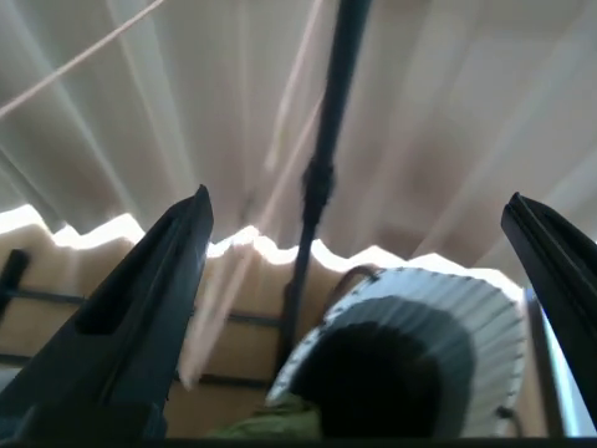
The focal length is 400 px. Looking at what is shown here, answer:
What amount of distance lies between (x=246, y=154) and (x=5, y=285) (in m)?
0.70

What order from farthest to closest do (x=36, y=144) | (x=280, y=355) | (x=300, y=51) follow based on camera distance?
1. (x=280, y=355)
2. (x=36, y=144)
3. (x=300, y=51)

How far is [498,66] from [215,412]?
0.91 m

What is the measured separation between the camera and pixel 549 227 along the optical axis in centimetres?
16.9

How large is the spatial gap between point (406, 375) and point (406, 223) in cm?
37.7

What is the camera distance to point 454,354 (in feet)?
2.72

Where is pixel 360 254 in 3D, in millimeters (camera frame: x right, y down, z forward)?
(180, 88, 1173)

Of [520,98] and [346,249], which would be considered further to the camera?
[346,249]

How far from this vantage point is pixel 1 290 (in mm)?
1027

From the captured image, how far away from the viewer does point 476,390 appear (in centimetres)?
72.5

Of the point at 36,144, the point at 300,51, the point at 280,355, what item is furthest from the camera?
the point at 280,355

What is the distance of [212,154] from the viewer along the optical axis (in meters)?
0.81

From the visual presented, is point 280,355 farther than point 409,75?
Yes

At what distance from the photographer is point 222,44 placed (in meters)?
0.59

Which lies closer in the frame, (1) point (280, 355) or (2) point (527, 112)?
(2) point (527, 112)

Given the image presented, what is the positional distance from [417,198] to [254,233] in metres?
0.43

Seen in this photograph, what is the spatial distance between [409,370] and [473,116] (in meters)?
0.56

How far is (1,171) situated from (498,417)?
1.02 meters

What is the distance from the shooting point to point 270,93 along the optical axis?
2.220 ft

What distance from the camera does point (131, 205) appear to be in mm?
943

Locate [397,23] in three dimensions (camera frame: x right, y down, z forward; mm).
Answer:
(139, -281, 561)

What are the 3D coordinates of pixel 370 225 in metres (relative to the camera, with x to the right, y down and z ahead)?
(0.192, 0.005, 1.074)

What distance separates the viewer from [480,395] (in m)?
0.71
